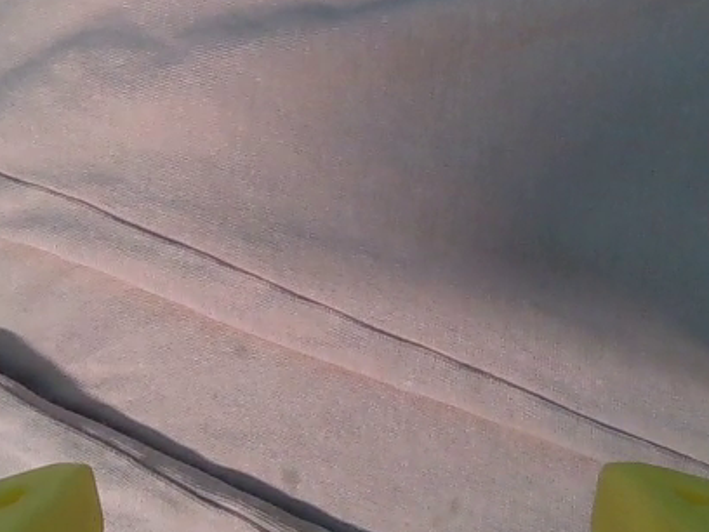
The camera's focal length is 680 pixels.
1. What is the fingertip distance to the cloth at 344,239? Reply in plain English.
0.075 metres away.
